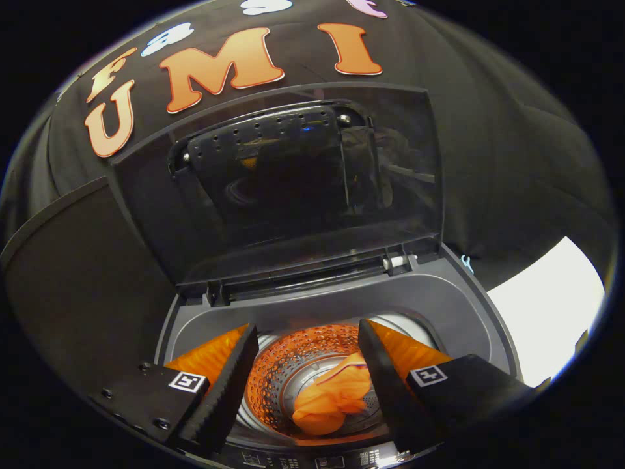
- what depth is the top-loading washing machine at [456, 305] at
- 18.0cm.
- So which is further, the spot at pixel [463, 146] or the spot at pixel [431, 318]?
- The spot at pixel [463, 146].
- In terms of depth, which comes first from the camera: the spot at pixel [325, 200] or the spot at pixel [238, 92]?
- The spot at pixel [325, 200].
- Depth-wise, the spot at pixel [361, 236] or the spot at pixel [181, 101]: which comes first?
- The spot at pixel [361, 236].
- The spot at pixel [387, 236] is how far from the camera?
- 25.3cm.
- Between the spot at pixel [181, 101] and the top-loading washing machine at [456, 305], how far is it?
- 84.9cm.
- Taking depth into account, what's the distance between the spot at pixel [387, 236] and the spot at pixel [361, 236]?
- 3.3cm.
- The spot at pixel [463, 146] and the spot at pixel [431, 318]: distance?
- 74.3cm.
